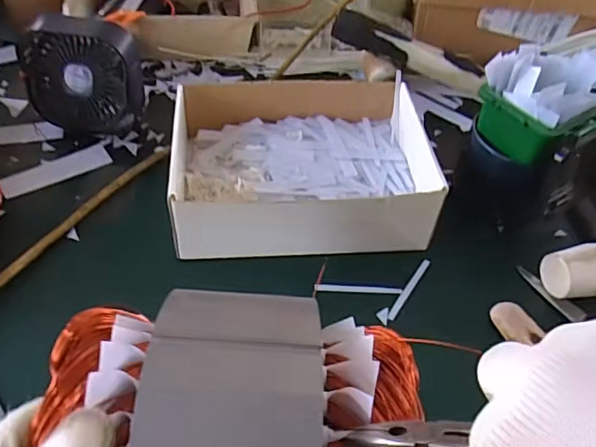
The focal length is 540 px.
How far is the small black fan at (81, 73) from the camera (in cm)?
59.6
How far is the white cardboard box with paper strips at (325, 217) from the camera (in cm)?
54.3
